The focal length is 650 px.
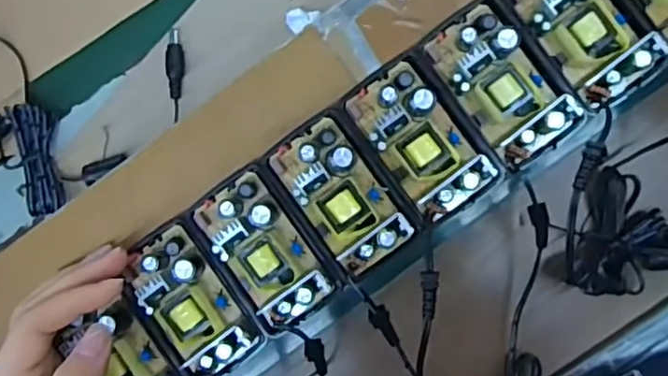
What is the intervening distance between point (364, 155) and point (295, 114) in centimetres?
4.6

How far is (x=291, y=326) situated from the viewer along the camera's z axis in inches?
13.03

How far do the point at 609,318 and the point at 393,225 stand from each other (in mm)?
168

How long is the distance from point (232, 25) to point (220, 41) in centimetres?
1.2

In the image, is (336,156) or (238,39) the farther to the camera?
(238,39)

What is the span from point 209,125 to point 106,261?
3.51 inches

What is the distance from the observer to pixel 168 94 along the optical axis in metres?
0.38

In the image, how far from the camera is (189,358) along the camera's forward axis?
328mm

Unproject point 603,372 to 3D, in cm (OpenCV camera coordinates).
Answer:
(15.1, 10.4, 36.7)

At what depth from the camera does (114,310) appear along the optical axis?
33.5 cm

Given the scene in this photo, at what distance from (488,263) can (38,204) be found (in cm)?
27.1

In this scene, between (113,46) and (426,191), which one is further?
(113,46)

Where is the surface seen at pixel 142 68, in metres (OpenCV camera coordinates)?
(-0.117, -0.073, 0.393)

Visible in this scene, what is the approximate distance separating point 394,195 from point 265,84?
91 mm

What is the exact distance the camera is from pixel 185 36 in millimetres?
389

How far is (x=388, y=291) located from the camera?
39.5cm

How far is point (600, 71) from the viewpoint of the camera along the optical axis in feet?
1.05

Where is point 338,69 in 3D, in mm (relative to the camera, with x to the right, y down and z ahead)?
(2, -63, 343)

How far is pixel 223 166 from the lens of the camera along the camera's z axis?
354mm

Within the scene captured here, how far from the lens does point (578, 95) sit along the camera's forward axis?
0.33 meters
